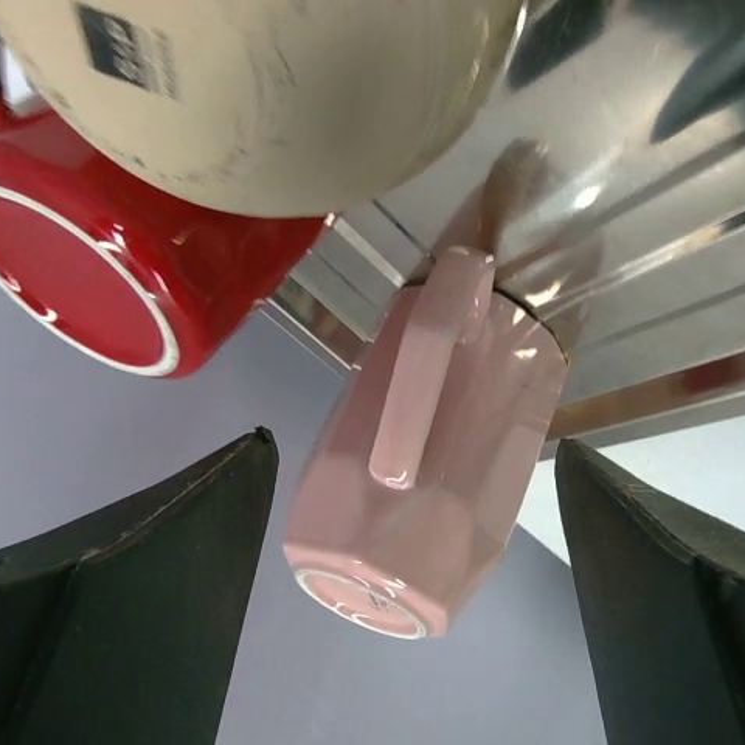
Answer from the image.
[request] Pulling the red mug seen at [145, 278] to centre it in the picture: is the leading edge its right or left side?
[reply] right
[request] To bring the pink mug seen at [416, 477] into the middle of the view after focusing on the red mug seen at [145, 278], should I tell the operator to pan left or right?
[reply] right
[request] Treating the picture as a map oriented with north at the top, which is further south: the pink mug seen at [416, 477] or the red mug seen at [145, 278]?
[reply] the pink mug
